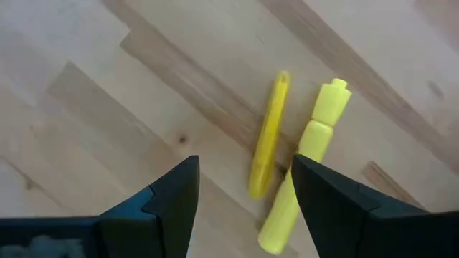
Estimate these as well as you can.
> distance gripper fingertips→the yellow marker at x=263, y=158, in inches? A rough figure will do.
2 in
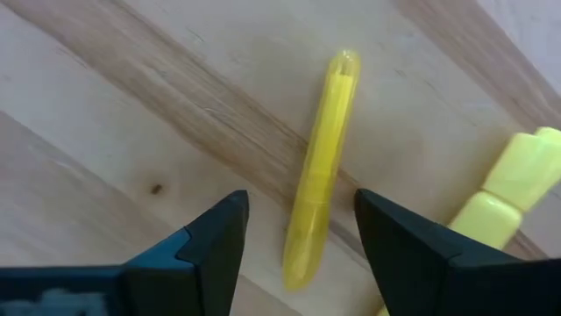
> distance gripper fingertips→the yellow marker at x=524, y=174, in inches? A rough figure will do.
3 in
